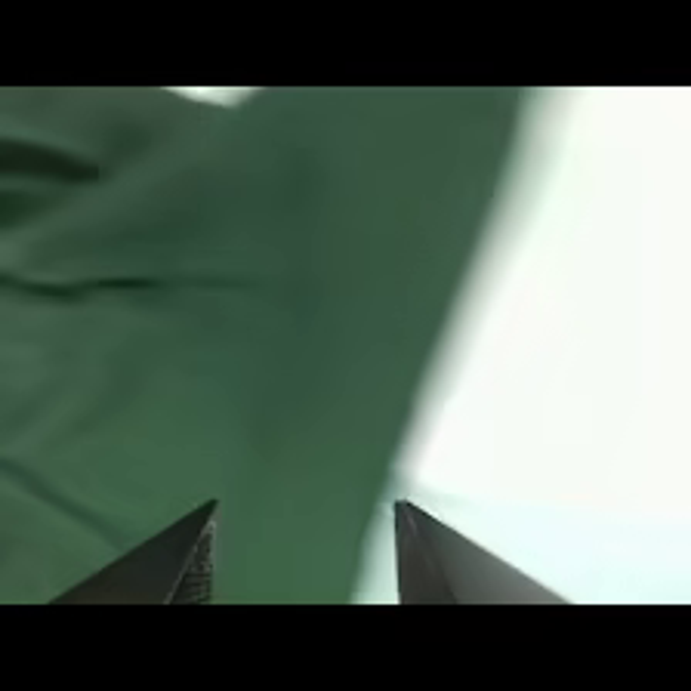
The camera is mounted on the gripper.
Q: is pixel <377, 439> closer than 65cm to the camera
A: yes
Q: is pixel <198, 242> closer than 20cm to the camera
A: no
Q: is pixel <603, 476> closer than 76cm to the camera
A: yes
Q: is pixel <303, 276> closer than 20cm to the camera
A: no
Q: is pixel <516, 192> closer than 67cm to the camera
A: yes
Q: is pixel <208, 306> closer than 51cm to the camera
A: yes
